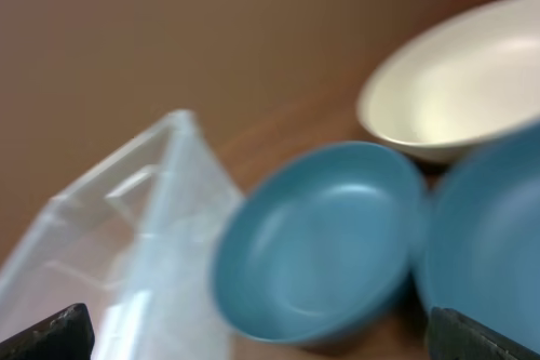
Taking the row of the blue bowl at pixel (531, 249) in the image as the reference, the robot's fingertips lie below it.
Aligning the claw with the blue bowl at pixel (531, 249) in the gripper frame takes 17.2cm right and 5.7cm down.
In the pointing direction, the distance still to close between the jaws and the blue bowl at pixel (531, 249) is 12.2cm.
